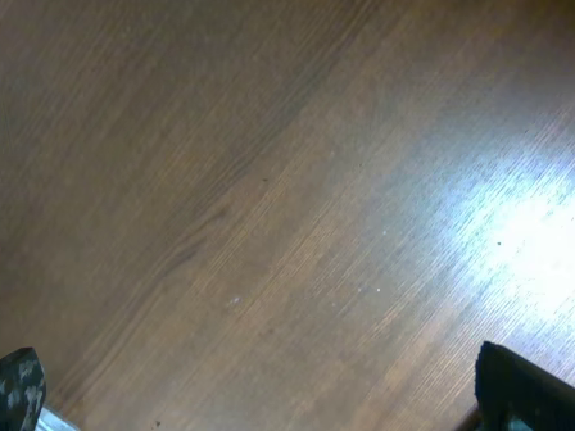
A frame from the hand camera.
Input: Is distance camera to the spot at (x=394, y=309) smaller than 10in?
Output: nope
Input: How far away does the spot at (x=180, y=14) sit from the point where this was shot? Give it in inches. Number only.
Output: 14.8
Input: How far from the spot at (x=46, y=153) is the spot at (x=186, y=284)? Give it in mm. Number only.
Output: 185
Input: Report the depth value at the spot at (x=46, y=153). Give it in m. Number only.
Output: 0.379
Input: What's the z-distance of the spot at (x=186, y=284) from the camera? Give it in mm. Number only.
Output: 398
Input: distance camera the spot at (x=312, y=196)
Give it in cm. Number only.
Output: 39.7
